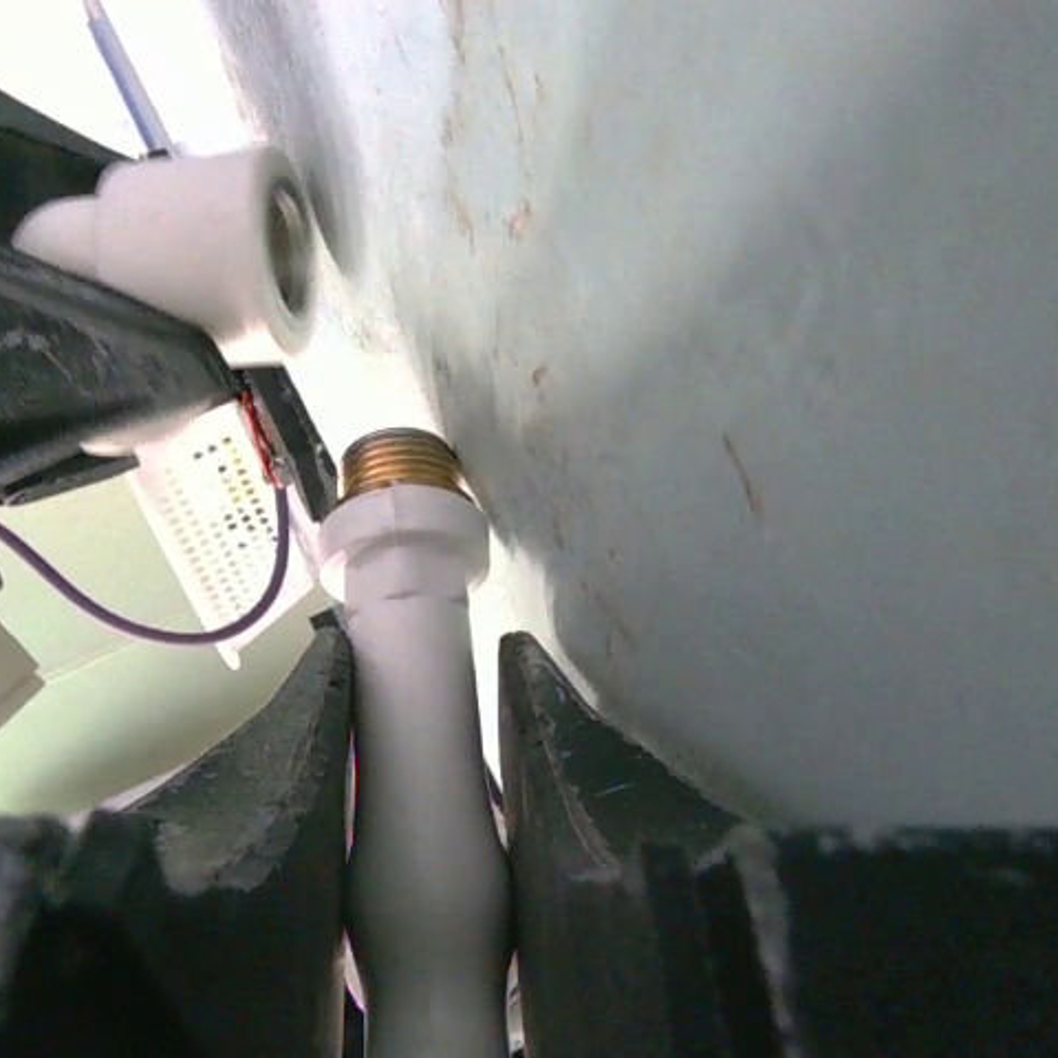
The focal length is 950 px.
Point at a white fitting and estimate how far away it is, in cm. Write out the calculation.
Location: (186, 232)
Opposite edges: (149, 305), (232, 154)
Apparent size = √((232 - 149)² + (305 - 154)²) = 172 px
Physical size ≈ 2.9 cm
Depth = focal length × physical size / apparent size = 950 × 2.9 / 172 = 16.0 cm
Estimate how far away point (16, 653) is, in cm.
107.8
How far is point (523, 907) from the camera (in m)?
0.099
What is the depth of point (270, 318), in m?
0.161
